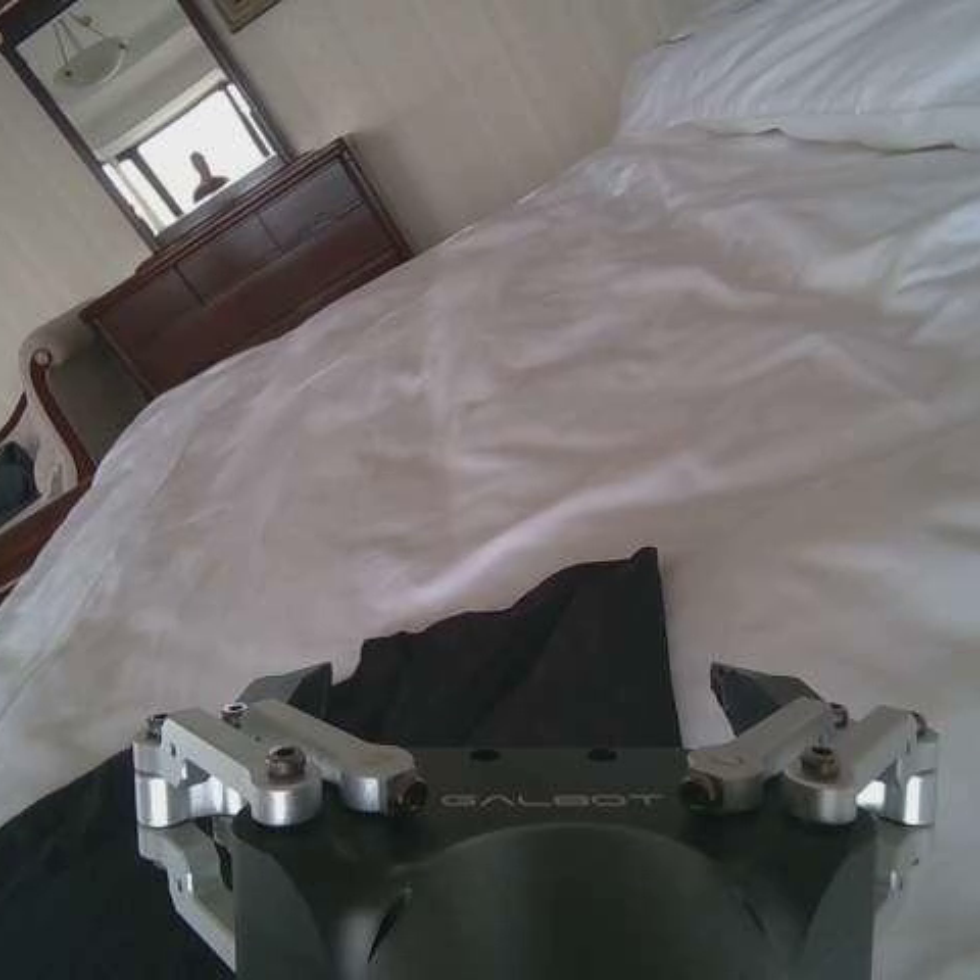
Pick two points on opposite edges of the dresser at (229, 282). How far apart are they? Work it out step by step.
Physical size ~ 113.2 cm
Edge pixels: (115, 353), (374, 193)
Apparent size = sqrt((374 - 115)**2 + (353 - 193)**2) = 304 px
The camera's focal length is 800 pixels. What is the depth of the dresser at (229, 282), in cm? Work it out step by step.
Distance from the camera = focal length * physical size / apparent size = 800 * 113.2 / 304 = 297.9 cm
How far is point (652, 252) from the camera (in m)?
0.740
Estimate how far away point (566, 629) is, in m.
0.373
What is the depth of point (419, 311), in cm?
103.6
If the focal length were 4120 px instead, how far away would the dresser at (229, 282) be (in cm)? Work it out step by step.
Distance from the camera = focal length * physical size / apparent size = 4120 * 113.2 / 304 = 1534.2 cm
